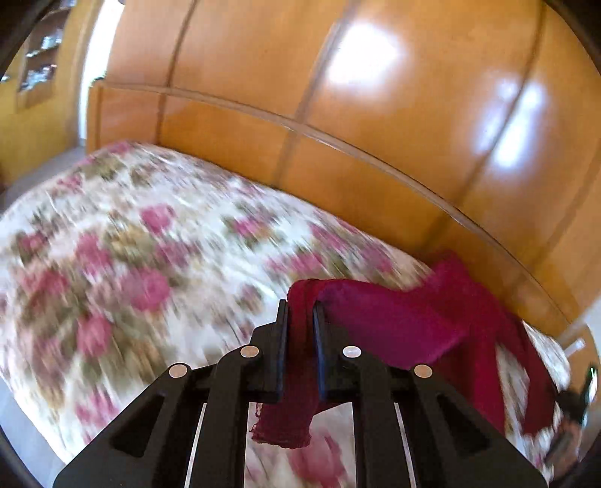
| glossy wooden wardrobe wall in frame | yes |
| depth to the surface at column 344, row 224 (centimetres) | 48 |
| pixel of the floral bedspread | column 150, row 263 |
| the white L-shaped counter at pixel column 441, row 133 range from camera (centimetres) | white L-shaped counter not visible |
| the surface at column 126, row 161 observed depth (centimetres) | 35 |
